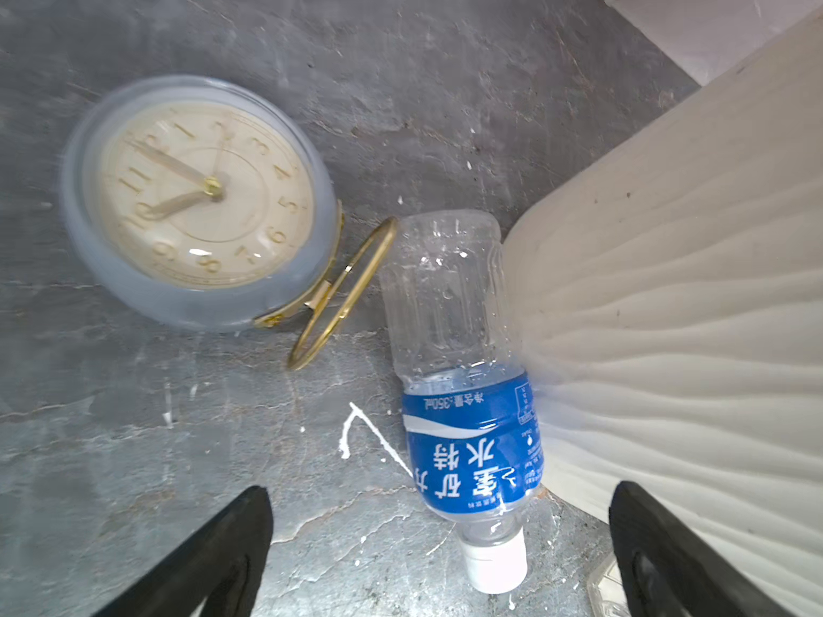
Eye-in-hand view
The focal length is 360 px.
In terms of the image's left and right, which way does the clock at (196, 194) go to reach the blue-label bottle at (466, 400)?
Right.
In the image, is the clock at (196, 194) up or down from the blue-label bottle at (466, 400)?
Up.
